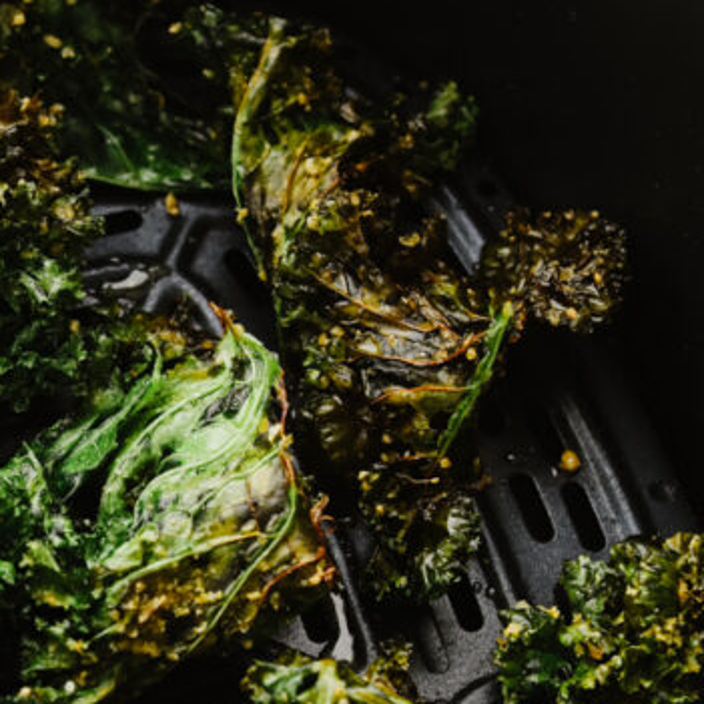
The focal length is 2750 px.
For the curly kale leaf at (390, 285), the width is 60 mm.
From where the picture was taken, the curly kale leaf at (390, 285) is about 488 mm away.
